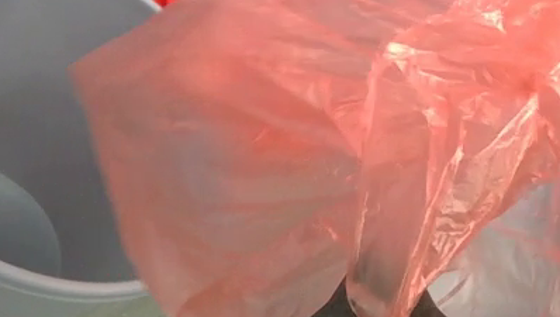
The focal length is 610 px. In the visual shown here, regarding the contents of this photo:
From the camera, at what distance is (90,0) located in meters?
0.481

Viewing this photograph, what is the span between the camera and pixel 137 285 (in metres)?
0.371

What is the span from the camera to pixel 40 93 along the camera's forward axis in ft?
1.834

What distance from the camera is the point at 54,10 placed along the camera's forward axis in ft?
1.595

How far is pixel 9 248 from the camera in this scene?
24.44 inches

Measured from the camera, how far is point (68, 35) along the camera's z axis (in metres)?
0.507

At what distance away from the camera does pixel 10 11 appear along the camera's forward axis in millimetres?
476

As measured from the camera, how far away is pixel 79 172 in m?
0.616

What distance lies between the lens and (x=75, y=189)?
630 mm
